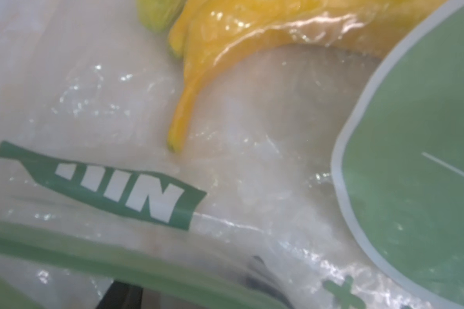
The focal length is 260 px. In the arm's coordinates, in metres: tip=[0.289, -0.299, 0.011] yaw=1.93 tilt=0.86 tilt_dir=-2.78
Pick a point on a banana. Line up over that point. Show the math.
Banana: at (368, 4)
Where the gripper would land: (196, 272)
Error right in the image ≈ 0.058 m
Error up in the image ≈ 0.079 m
Image right, in the arm's axes = (cos(yaw), sin(yaw)) = (cos(1.93), sin(1.93)) = (-0.352, 0.936)
Image up, in the arm's axes = (-sin(yaw), cos(yaw)) = (-0.936, -0.352)
Move = error right × image right + error up × image up = 0.058 × (-0.352, 0.936) + 0.079 × (-0.936, -0.352) = (-0.094, 0.026) m
Target = tip + move = (0.289, -0.299) + (-0.094, 0.026) = (0.195, -0.273) m
Length of the move = √((-0.094)² + 0.026²) = 0.098 m
Lined up before the move (within 0.02 m)? 0.098 ≥ 0.02, so no
